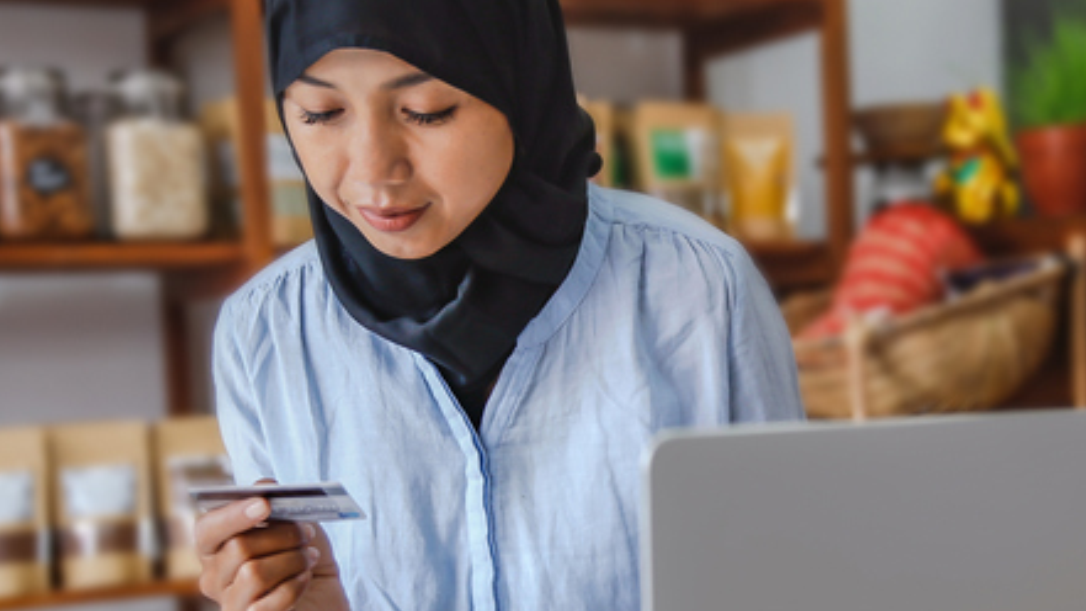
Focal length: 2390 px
What's the distance from my viewpoint to the fruit in basket @ [895, 267]? [metres]

2.8 m.

farther from camera: the surface at [1005, 6] or the wicker basket @ [949, 346]?

The surface at [1005, 6].

How far away does the surface at [121, 370] sit from the point where this was shot? [metres]

3.0 m.

How far from the camera would you say the surface at [131, 498] is? [metres]

2.8 m.

the surface at [107, 11] further than 2 m from cam
Yes or no?

Yes.

how far the surface at [107, 11] from the wicker basket @ [949, 346]
[metres]

1.1 m.

Kindly provide the distance between the fruit in basket @ [895, 267] and the surface at [1005, 6]. [metres]

0.9 m.

